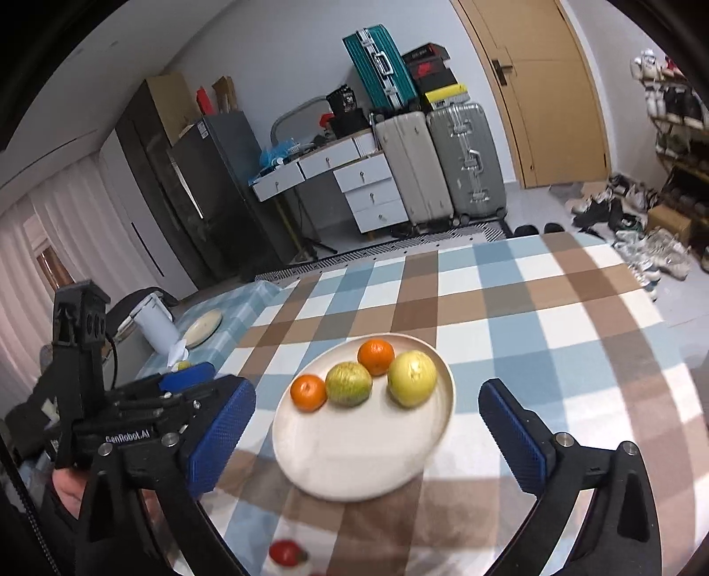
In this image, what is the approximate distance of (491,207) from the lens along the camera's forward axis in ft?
4.826

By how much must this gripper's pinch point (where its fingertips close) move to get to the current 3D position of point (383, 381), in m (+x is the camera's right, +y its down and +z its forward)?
(0.017, 0.047, 0.166)

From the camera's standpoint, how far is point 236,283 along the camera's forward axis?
7.740 ft

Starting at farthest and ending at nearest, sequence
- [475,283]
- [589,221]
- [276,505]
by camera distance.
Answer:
[589,221] → [475,283] → [276,505]

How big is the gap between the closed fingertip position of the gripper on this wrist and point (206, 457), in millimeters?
83

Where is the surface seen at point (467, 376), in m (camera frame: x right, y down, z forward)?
(0.103, 0.073, 0.263)

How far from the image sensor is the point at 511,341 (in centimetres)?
27.3

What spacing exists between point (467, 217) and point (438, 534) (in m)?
1.698

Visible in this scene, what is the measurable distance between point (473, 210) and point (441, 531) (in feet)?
5.494

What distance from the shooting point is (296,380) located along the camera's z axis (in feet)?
0.963

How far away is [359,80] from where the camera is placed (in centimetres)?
150.7

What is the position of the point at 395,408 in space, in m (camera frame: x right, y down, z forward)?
(0.028, 0.104, 0.262)

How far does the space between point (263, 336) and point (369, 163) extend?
1.396 meters

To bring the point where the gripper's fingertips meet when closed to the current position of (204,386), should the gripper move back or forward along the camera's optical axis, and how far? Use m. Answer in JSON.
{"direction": "forward", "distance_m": 0.023}

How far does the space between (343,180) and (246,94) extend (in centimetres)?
138.0

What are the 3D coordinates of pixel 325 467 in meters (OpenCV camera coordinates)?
(-0.041, 0.158, 0.233)

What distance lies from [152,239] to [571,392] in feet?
11.640

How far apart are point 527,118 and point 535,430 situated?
2.274 meters

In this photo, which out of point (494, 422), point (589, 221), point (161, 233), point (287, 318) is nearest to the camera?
point (494, 422)

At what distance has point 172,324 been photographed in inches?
37.39

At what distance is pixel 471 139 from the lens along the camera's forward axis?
1.247 m

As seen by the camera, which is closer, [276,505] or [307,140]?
[276,505]

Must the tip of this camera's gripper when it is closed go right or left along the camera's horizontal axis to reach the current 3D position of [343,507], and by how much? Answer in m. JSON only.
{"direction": "left", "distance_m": 0.022}

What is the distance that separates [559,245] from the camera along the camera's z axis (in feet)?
1.204

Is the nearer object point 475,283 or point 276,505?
point 276,505

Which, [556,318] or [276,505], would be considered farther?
[556,318]

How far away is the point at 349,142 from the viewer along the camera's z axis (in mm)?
1459
